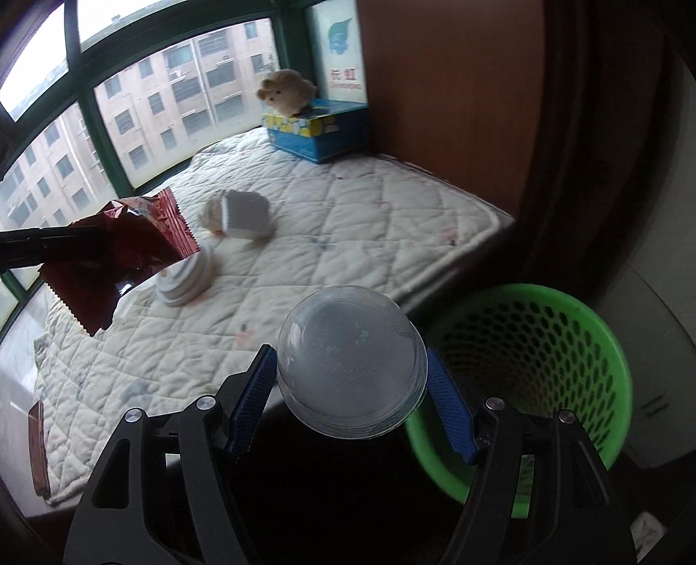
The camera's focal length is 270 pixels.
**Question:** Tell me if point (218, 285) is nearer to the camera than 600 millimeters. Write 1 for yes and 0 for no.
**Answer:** 1

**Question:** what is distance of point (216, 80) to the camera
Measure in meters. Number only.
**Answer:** 0.550

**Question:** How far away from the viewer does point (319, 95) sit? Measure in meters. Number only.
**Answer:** 0.716

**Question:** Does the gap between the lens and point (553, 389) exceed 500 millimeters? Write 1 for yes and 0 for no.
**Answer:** 0

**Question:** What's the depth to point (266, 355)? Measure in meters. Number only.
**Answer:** 0.107

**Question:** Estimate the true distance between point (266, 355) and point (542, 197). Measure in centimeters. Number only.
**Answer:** 36.2

